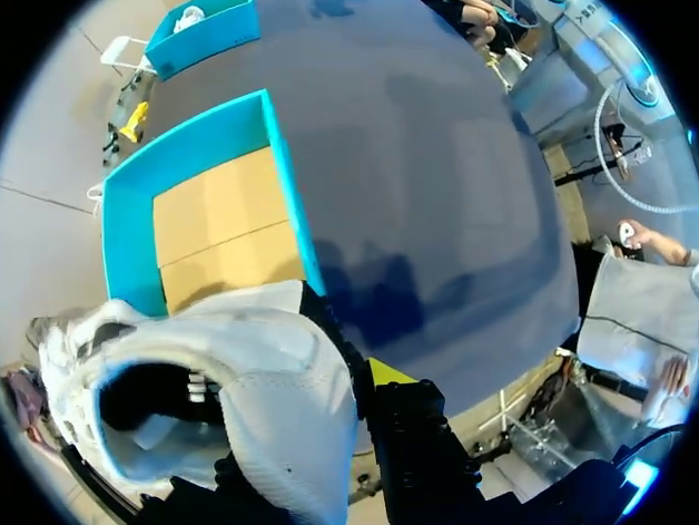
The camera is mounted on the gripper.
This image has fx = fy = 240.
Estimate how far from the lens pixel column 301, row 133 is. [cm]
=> approximately 37.1 cm
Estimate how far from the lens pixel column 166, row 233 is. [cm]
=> approximately 33.4 cm
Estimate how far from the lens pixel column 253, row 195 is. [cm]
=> approximately 35.4 cm
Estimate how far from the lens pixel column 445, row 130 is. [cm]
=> approximately 39.9 cm
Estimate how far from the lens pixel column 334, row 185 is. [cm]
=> approximately 37.2 cm
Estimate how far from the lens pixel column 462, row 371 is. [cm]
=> approximately 37.6 cm
